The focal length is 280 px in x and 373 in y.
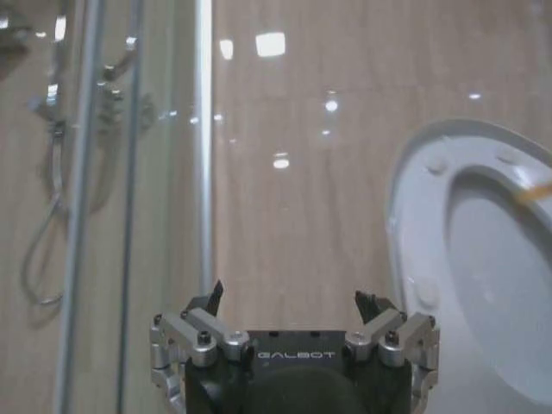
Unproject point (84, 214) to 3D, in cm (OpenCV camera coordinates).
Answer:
(-26.0, 0.3, 37.5)

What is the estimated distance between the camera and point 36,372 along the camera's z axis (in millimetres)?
766

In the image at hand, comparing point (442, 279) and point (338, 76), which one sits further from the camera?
point (338, 76)

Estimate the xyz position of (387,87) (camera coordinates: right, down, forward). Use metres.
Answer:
(0.353, -0.299, 0.890)

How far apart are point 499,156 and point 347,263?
1.260 ft

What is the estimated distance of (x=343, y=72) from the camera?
0.913 m

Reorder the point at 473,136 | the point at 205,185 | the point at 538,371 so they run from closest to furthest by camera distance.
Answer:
the point at 538,371
the point at 473,136
the point at 205,185

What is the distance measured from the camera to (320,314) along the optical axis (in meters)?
0.738

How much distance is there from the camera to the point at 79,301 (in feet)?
1.185

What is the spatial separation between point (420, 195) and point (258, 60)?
647 millimetres

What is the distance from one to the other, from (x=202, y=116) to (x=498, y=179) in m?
0.758

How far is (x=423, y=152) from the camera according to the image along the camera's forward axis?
0.574m

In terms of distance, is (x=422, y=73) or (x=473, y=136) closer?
(x=473, y=136)

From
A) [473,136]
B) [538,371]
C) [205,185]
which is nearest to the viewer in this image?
[538,371]

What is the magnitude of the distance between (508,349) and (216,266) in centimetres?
64.8

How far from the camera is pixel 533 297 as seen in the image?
48.2 cm

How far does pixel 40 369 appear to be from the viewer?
76.7 cm

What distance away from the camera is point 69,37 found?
3.308ft

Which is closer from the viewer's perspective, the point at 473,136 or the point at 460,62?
the point at 473,136

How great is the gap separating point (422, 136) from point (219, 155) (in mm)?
563

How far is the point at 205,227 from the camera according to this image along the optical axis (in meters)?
0.787

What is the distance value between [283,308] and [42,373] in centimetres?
67.4

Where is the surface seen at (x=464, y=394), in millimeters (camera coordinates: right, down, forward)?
(272, 200, 402)
